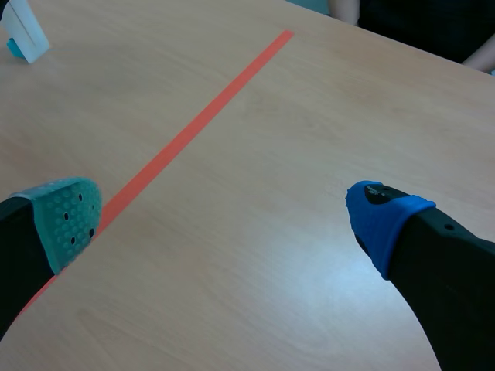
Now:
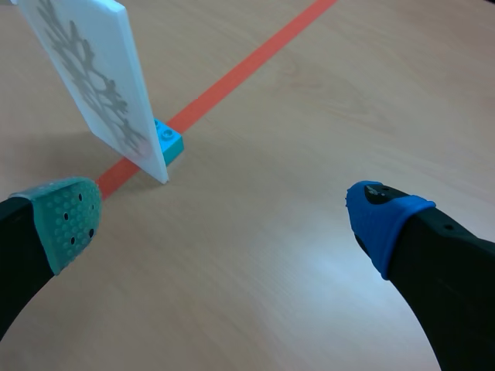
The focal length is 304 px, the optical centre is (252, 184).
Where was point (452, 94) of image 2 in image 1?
[373, 110]
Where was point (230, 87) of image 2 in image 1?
[211, 116]
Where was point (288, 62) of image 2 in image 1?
[253, 95]
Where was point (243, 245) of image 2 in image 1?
[235, 227]
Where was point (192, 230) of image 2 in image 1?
[197, 221]
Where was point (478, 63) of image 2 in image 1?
[390, 86]
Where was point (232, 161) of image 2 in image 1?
[219, 170]
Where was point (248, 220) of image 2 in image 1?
[236, 210]
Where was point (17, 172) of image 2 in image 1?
hidden
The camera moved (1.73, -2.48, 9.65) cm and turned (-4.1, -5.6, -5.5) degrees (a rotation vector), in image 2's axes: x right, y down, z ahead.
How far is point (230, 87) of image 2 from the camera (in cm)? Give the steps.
Match in image 1: (211, 116)
Lens distortion: small
Without the rotation = (211, 116) rotated by (4.1, 5.6, 5.5) degrees = (248, 91)
Parallax in x = 248 − 230 = 18 px
Pixels from centre = 248 − 252 = -4 px
Depth = (focal length × move right − pixels from centre × move ahead) / parallax = (304 × 1.73 − (-4) × 9.65) / 18 = (525.92 − (-38.6)) / 18 = 564.52 / 18 = 31.4 cm
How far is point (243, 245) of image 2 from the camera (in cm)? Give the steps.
Match in image 1: (235, 227)
Lens distortion: small
Without the rotation = (235, 227) rotated by (4.1, 5.6, 5.5) degrees = (262, 205)
Parallax in y = 205 − 245 = -40 px
Pixels from centre = 205 − 184 = 21 px
Depth = (focal length × move down − pixels from centre × move ahead) / parallax = (304 × (-2.48) − 21 × 9.65) / (-40) = (-753.92 − 202.65) / (-40) = -956.57 / (-40) = 23.9 cm
